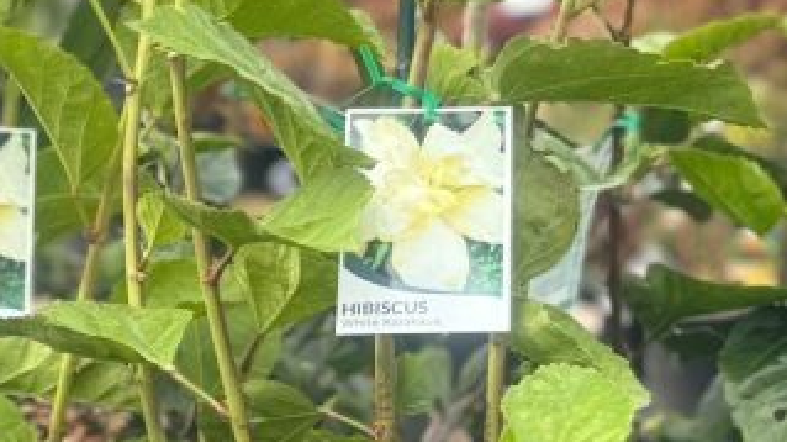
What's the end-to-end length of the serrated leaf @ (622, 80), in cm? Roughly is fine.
I'd guess 11 cm.
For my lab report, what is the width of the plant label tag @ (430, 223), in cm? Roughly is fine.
About 7 cm, judging by the image.
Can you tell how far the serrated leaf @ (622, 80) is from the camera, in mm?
I'd say 1364 mm.
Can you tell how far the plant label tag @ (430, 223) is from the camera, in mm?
Close to 1378 mm.
